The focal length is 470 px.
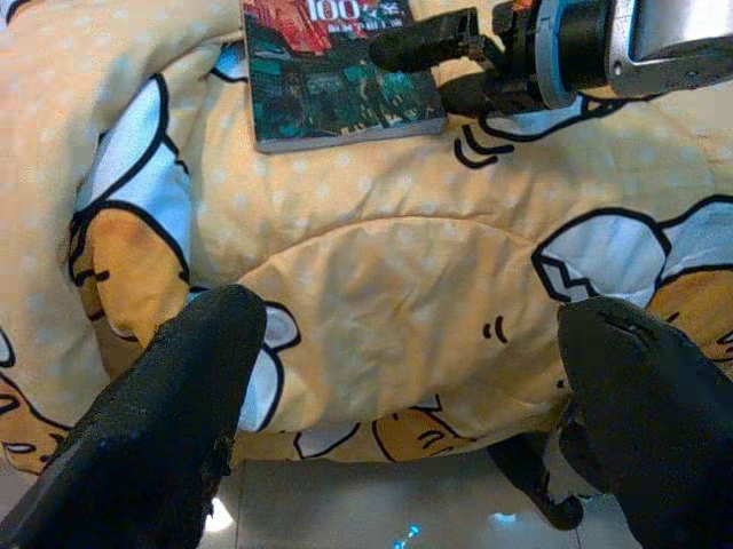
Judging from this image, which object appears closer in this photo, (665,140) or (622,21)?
(622,21)

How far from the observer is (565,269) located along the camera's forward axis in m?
0.348

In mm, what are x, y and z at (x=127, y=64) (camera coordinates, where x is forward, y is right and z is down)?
(310, -163, -141)

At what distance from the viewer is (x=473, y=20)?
0.257 metres

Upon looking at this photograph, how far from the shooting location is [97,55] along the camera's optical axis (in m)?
0.308

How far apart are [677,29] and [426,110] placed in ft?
0.566

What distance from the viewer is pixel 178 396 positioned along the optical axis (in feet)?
0.210

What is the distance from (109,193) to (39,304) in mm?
86

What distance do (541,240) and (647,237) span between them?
0.261ft

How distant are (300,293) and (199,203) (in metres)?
0.095

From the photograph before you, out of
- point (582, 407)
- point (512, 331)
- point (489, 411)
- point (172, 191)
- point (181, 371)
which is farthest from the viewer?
point (489, 411)

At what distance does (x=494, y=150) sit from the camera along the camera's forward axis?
34.0 cm

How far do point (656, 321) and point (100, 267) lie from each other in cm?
31.8

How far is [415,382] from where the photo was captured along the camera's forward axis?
0.402 meters

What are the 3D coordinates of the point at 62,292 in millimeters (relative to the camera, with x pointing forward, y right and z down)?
(304, -202, 11)

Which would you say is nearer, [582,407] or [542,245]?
[582,407]

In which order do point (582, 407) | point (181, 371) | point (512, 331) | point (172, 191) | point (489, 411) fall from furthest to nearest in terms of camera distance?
1. point (489, 411)
2. point (512, 331)
3. point (172, 191)
4. point (582, 407)
5. point (181, 371)

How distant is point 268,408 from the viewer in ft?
1.225

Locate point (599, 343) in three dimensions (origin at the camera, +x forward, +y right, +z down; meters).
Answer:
(0.085, 0.042, 0.012)

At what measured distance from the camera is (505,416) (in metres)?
0.500

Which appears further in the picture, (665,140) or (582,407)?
(665,140)

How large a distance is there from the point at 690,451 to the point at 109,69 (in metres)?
0.361

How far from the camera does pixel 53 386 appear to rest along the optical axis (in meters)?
0.326
